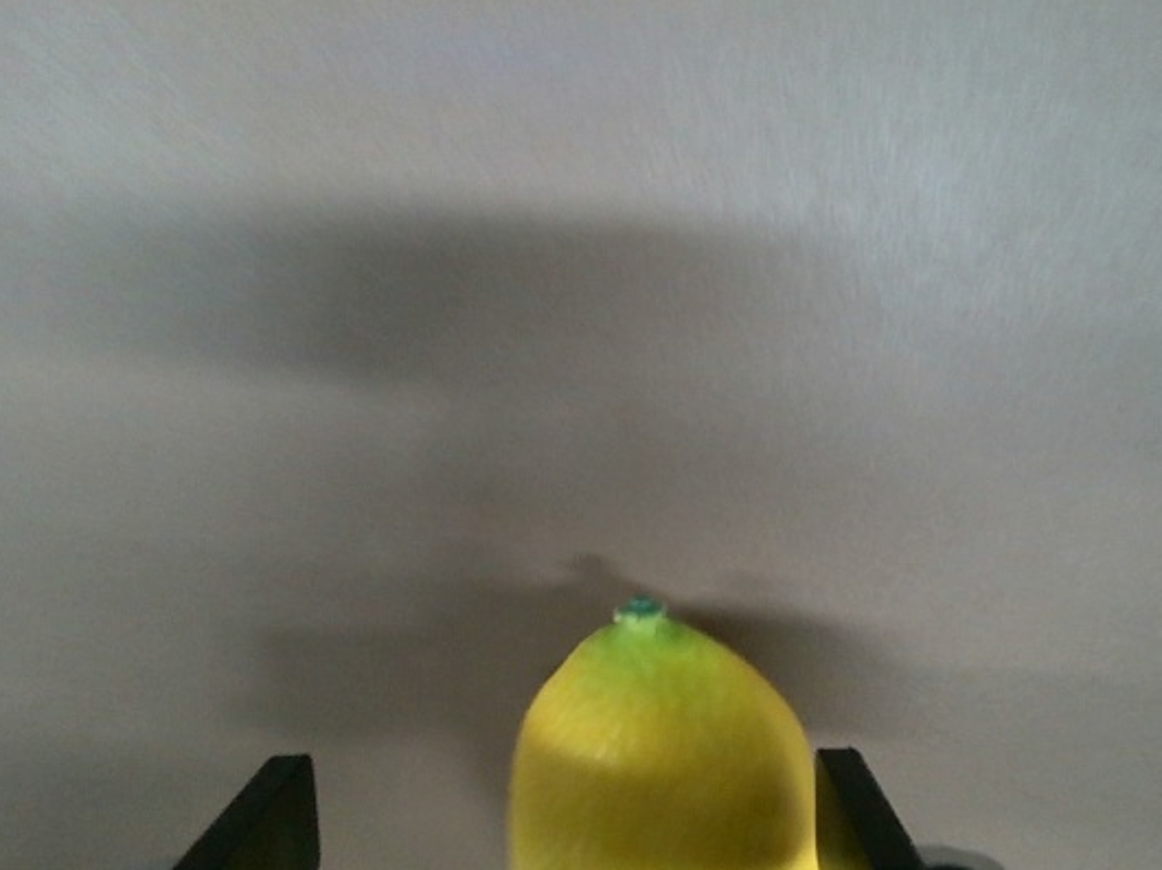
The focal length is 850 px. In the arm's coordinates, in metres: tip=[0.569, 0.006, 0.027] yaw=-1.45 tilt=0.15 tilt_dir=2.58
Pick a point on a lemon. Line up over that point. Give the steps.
Lemon: at (665, 853)
Spot straight below the gripper: (567, 761)
Error right in the image ~ 0.019 m
Error up in the image ~ -0.001 m
Image right, in the arm's axes = (cos(yaw), sin(yaw)) = (cos(-1.45), sin(-1.45)) = (0.121, -0.993)
Image up, in the arm's axes = (-sin(yaw), cos(yaw)) = (0.993, 0.121)
Move = error right * image right + error up * image up = 0.019 * (0.121, -0.993) + (-0.001) * (0.993, 0.121) = (0.001, -0.019) m
Target = tip + move = (0.569, 0.006) + (0.001, -0.019) = (0.570, -0.013) m
Distance to move = sqrt(0.001**2 + (-0.019)**2) = 0.019 m
Already lined up (within 0.02 m)? 0.019 < 0.02, so yes
